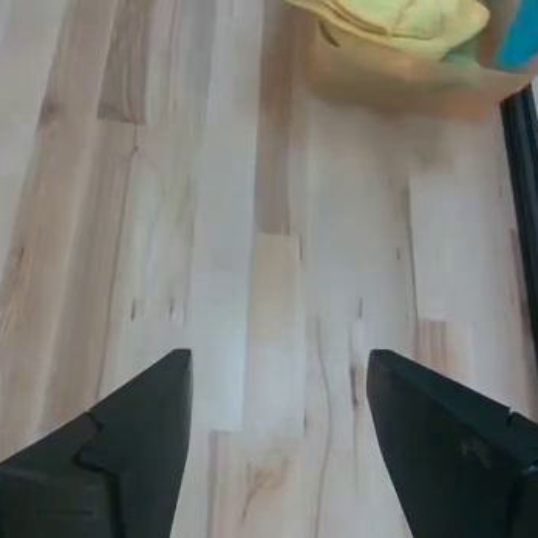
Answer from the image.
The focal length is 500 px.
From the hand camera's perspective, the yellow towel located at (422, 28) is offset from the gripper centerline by 10.4 cm up.
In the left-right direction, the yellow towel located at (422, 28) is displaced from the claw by 13.6 cm to the right.
